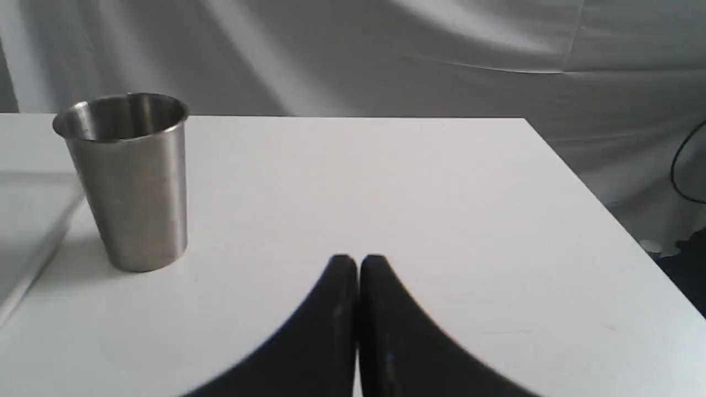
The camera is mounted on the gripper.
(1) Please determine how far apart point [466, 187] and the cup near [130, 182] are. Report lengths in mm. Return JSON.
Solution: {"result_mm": 341}
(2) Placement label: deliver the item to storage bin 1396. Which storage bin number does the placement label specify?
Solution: Storage bin 1396.
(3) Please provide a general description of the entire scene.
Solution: A metallic, tapered cup stands on the left side of a largely empty white table. Two dark gripper fingers extend into view from the bottom, and a grey, wrinkled sheet hangs behind the table. A dark cable is visible at the right edge.
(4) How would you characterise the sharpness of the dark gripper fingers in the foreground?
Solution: Somewhat soft and blurred.
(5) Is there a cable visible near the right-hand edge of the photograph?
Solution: Yes, a dark cable curves into view there.
